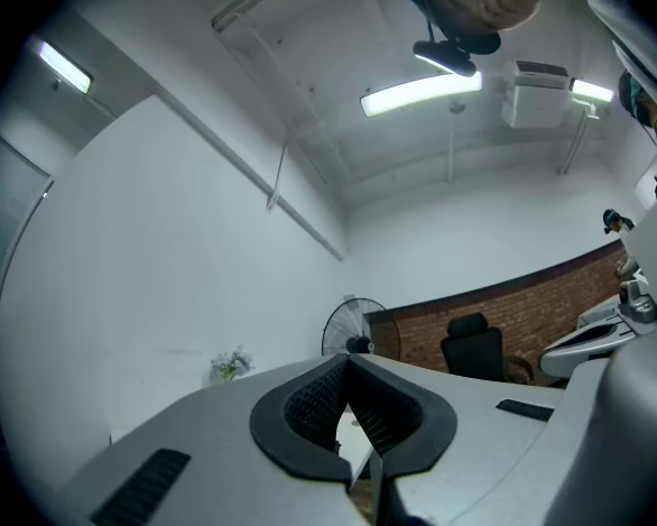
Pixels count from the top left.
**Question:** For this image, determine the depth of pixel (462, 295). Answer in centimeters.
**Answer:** 166.9 centimeters

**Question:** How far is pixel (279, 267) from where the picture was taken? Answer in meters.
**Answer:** 1.203 meters

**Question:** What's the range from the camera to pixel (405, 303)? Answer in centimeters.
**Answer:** 190.6 centimeters

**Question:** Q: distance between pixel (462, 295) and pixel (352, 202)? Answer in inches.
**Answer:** 85.6 inches

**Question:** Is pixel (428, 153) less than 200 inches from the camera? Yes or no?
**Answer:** yes

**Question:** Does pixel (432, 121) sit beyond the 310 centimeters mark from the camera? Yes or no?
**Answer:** no

